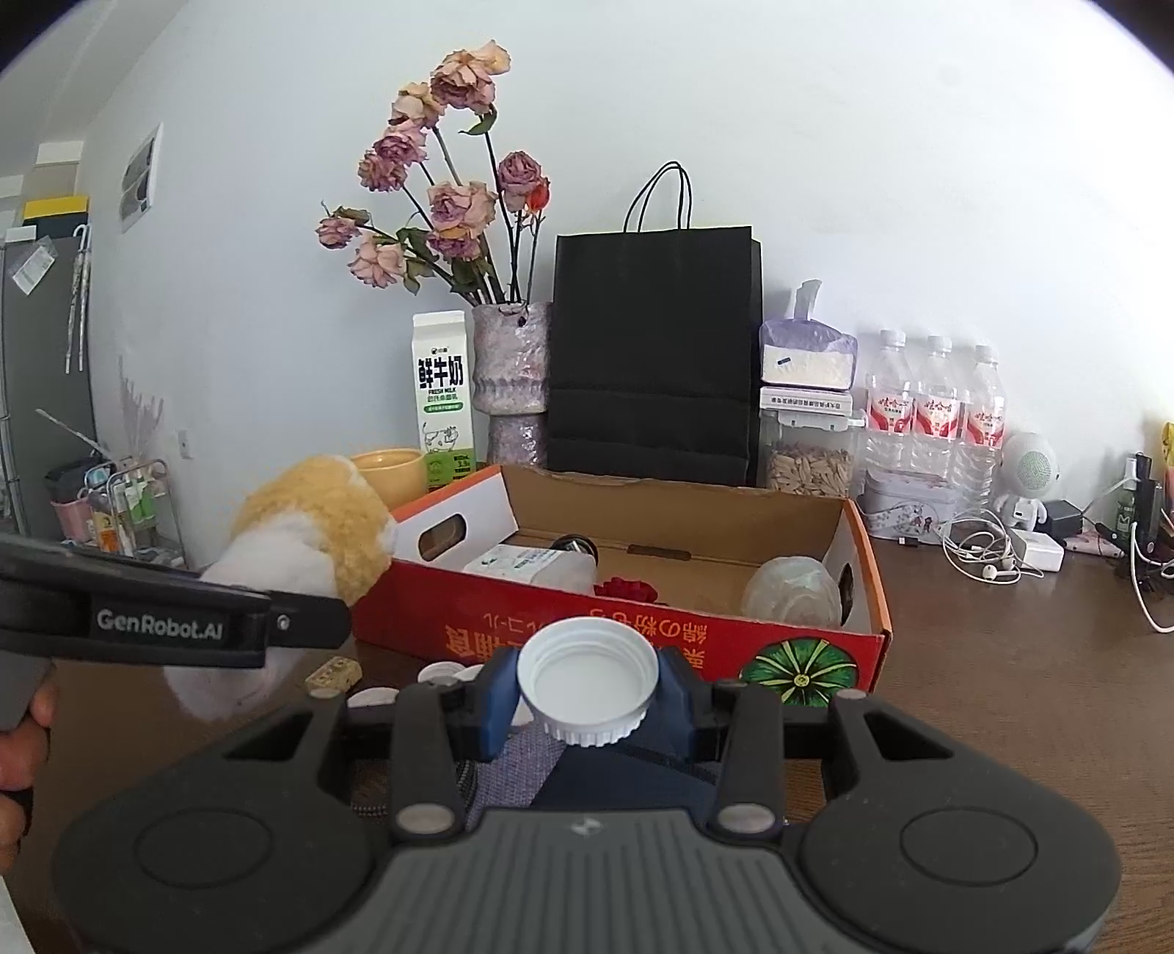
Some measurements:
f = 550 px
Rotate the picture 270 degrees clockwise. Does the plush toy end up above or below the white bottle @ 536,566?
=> below
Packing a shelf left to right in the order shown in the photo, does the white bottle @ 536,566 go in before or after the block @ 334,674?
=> after
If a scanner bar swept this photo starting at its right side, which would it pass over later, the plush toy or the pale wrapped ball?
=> the plush toy
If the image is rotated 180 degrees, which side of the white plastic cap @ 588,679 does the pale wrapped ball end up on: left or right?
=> left
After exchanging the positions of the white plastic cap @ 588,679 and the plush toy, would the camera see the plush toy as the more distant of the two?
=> no
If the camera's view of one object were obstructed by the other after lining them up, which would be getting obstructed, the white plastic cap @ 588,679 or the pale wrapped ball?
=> the pale wrapped ball
